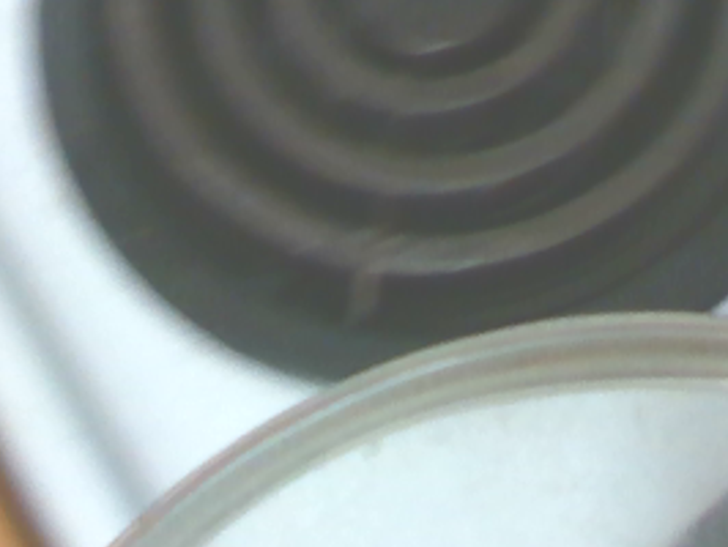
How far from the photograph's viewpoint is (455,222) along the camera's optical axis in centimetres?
34.6

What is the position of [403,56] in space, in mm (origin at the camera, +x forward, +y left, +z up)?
(357, -8, 46)

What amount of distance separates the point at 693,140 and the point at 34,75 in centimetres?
14.1

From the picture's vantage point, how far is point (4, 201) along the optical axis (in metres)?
0.36

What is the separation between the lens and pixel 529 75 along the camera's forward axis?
1.147ft

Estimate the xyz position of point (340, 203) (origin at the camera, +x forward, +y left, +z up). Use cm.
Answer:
(34.9, 0.5, 1.5)

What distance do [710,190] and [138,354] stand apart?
0.12 meters

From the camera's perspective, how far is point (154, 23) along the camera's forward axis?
36.1 centimetres

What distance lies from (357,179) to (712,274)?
7.6 centimetres

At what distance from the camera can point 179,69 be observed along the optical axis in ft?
1.18

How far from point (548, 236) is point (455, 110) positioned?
0.03 m

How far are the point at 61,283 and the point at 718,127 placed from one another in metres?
0.14

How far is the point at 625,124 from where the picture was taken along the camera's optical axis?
1.144 feet

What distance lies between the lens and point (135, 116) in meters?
0.36

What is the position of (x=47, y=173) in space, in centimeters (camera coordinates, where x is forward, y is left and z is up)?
(36.1, 6.8, 2.1)

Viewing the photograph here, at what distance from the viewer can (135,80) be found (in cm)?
35.7

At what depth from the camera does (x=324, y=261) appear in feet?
1.13
